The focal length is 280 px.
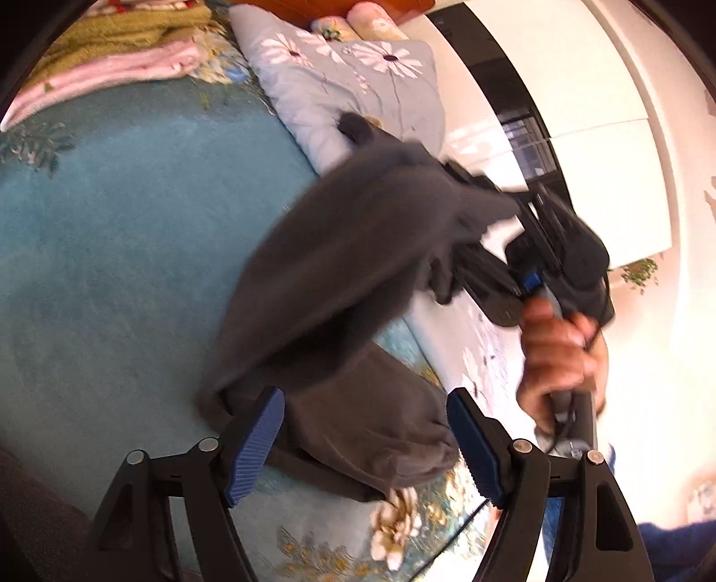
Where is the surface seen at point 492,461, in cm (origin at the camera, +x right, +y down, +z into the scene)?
(4.0, 4.4, 6.8)

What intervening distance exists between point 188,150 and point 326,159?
25.0 centimetres

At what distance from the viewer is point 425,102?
75.9 cm

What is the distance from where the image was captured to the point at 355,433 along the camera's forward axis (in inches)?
12.54

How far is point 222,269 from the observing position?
0.256 metres

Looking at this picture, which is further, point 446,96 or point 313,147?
point 446,96

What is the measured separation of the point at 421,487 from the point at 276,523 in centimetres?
33.4

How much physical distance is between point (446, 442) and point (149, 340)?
0.489 m

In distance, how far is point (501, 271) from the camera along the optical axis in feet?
0.665

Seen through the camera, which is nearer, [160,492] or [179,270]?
[160,492]

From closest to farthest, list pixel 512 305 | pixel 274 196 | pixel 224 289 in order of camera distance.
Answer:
pixel 512 305, pixel 224 289, pixel 274 196

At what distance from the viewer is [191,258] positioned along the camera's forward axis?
0.739 feet

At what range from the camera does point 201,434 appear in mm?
188

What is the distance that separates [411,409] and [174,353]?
1.134 feet

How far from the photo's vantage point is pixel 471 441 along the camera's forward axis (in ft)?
0.277

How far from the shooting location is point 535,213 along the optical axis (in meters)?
0.159

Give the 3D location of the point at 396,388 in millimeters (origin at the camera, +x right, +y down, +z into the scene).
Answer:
(53, 111, 408)
